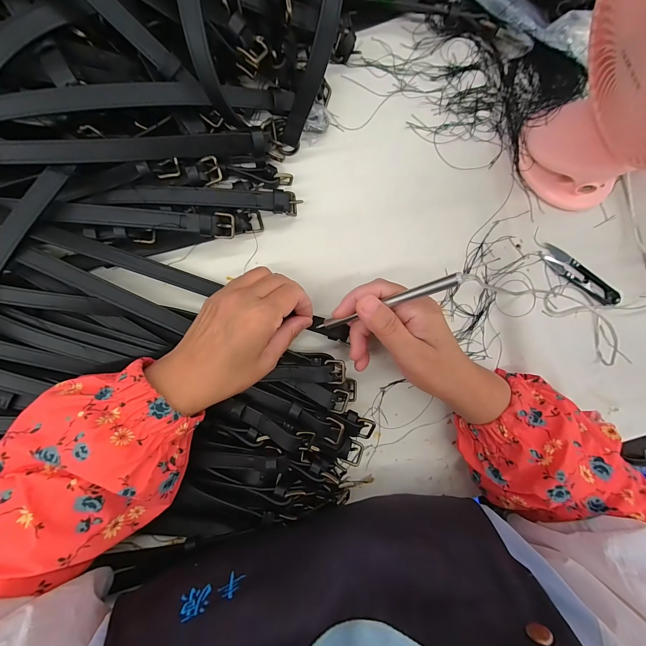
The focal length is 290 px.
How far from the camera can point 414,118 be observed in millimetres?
297

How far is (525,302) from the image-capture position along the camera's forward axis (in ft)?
1.00

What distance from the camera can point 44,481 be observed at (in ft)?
0.64

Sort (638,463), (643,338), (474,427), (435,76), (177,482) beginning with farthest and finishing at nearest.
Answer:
(638,463) → (643,338) → (435,76) → (474,427) → (177,482)

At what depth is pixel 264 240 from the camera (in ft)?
0.95

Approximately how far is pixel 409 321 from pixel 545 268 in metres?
0.20

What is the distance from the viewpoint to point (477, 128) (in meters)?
0.29

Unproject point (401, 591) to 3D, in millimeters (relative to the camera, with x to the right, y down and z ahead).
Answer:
(48, 165, 180)

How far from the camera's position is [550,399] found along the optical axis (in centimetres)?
25.6

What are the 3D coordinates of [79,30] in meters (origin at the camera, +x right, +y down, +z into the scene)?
(-0.176, -0.212, 0.212)

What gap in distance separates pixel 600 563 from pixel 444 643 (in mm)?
134

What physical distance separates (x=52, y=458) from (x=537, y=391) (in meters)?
0.37

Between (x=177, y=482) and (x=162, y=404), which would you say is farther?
(x=177, y=482)

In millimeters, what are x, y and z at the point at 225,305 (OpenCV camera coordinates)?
(-73, -14, 221)

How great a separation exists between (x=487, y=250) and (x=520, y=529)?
261mm

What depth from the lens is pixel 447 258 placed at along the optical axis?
30.9cm

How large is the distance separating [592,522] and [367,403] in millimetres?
204

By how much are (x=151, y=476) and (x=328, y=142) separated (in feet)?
1.07

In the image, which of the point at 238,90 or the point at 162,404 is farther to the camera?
the point at 238,90

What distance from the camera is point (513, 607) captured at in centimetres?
17.3

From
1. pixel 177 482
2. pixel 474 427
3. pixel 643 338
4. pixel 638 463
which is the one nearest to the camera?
pixel 177 482

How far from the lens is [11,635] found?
168mm

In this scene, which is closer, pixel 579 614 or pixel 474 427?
pixel 579 614
